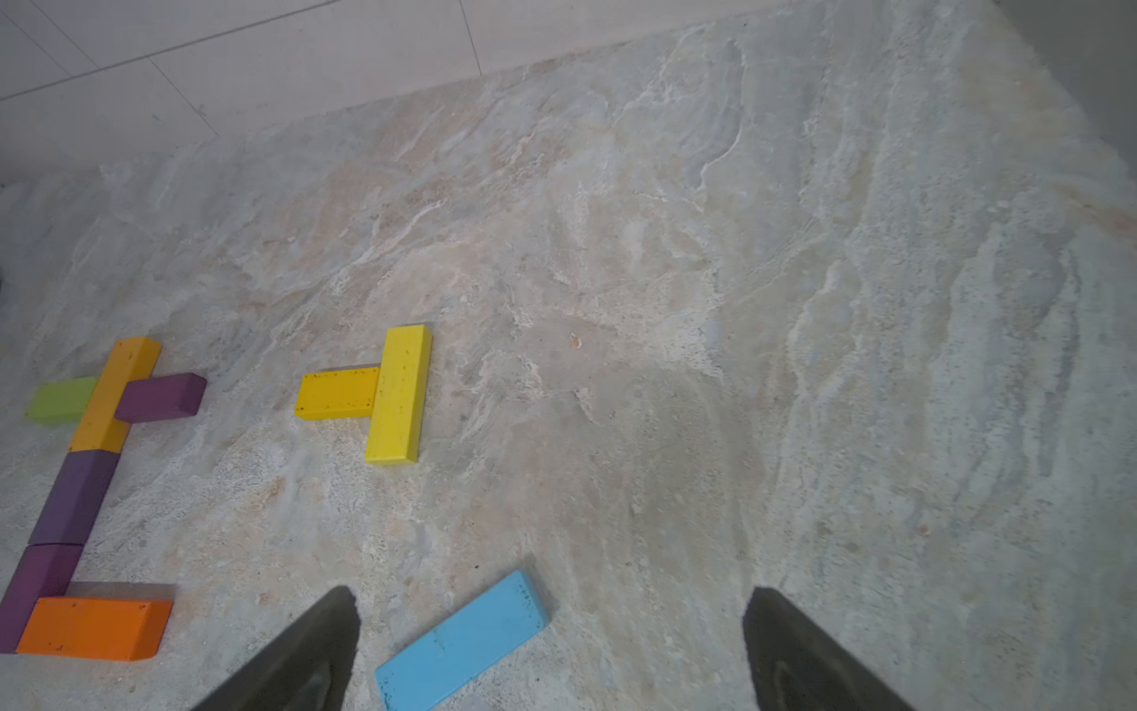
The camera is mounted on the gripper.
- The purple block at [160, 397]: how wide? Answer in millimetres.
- Approximately 34 mm
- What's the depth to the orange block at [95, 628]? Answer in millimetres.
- Approximately 241 mm
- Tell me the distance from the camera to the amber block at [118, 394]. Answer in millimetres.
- Approximately 316 mm
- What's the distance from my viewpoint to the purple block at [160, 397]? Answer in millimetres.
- Approximately 307 mm
